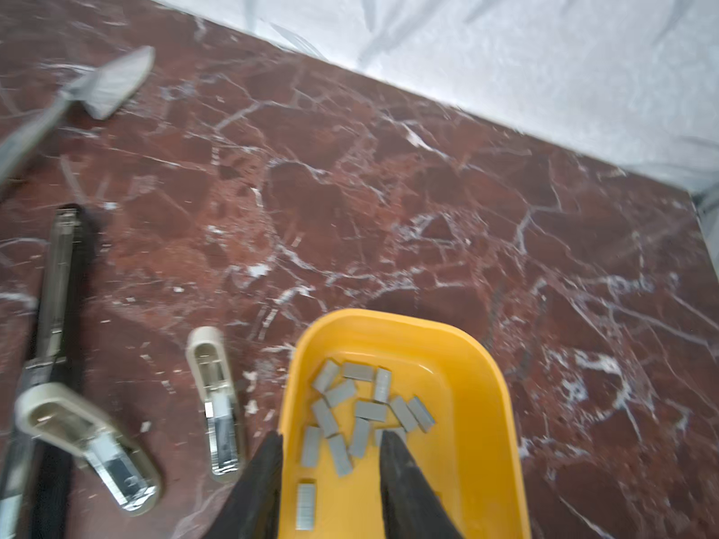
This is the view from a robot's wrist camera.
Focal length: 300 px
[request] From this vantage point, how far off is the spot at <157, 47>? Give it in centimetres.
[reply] Roughly 42.6 centimetres from the viewpoint.
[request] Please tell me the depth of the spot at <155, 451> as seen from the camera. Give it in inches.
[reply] Somewhere near 8.7 inches.
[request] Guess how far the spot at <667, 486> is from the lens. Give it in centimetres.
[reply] 31.1 centimetres from the camera.
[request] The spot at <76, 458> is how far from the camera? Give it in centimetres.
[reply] The spot at <76, 458> sits about 20.7 centimetres away.
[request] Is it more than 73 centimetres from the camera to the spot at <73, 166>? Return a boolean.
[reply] False
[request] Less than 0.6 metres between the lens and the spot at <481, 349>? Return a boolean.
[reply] True
